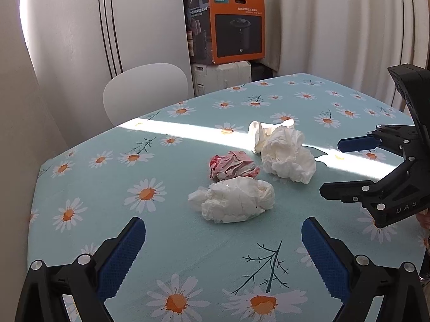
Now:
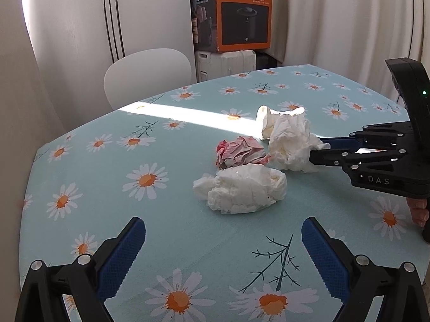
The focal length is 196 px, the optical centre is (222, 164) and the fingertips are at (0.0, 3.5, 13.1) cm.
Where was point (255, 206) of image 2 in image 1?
[245, 215]
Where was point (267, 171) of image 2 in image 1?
[254, 183]
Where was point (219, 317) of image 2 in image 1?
[213, 317]
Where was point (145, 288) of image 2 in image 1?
[146, 292]
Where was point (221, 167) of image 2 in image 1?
[214, 180]
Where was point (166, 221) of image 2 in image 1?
[164, 231]
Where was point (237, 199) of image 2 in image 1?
[228, 209]
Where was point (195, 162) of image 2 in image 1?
[190, 176]
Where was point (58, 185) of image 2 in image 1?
[63, 199]
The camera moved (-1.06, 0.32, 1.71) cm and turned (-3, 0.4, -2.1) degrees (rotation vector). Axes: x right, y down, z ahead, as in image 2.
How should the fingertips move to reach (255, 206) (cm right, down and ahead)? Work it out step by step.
Same point in image 1: (245, 215)
Lens distortion: small
With the camera's turn undone = (245, 215) rotated by (3, -0.4, 2.1) degrees = (242, 205)
Shift in x = 242 - 255 = -13 px
Pixels from centre = 242 - 222 = 20 px
Depth = (focal length * move right - pixels from centre * move ahead) / shift = (196 * (-1.06) - 20 * 1.71) / (-13) = (-207.76 - 34.2) / (-13) = -241.96 / (-13) = 18.6 cm
Right of the camera: about 3.3 cm
Down from the camera: about 4.1 cm
Offset = (right, down, depth) - fingertips = (3.3, 4.1, 18.6) - (0.0, 3.5, 13.1) = (3.3, 0.6, 5.5) cm
Is that point where the fingertips would close? no
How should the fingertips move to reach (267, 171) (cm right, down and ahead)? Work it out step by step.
Same point in image 1: (254, 183)
Lens distortion: small
With the camera's turn undone = (254, 183) rotated by (3, -0.4, 2.1) degrees = (252, 174)
Shift in x = 252 - 267 = -15 px
Pixels from centre = 252 - 222 = 30 px
Depth = (focal length * move right - pixels from centre * move ahead) / shift = (196 * (-1.06) - 30 * 1.71) / (-15) = (-207.76 - 51.3) / (-15) = -259.06 / (-15) = 17.3 cm
Right of the camera = (x - centre x) * depth / focal length = (267 - 222) * 17.3 / 196 = 4.0 cm
Down from the camera = (y - centre y) * depth / focal length = (171 - 164) * 17.3 / 196 = 0.6 cm
Offset = (right, down, depth) - fingertips = (4.0, 0.6, 17.3) - (0.0, 3.5, 13.1) = (4.0, -2.9, 4.2) cm
Is that point where the fingertips would close? no
